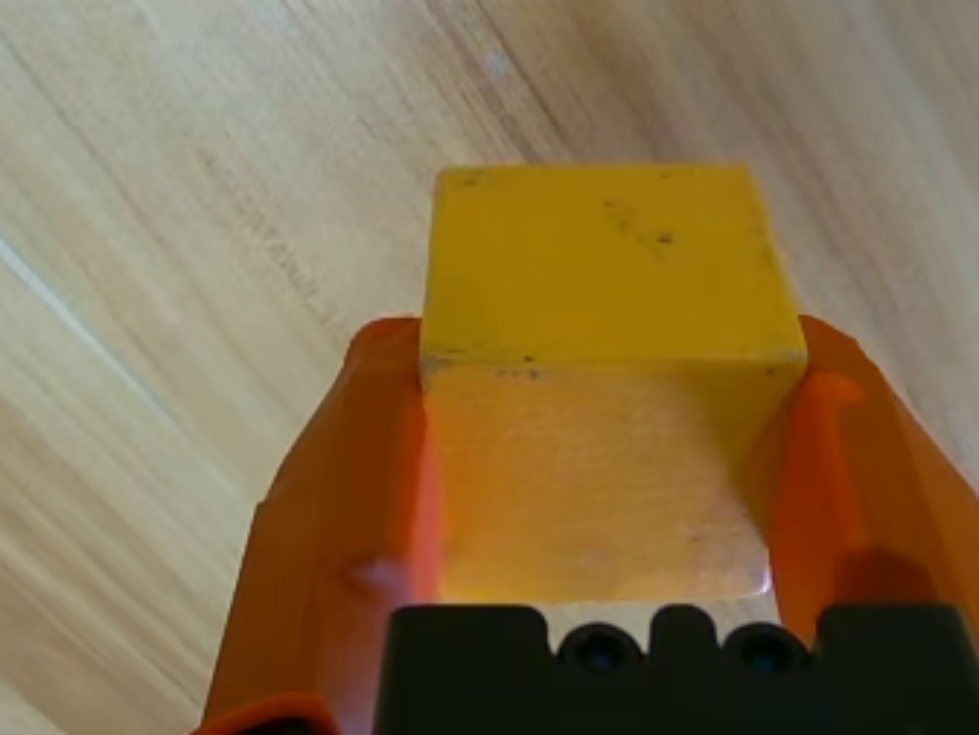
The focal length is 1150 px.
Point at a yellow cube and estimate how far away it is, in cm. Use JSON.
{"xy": [616, 348], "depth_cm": 12.1}
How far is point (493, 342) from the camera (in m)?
0.121
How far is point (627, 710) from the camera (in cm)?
7.3
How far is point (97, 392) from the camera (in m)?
0.236
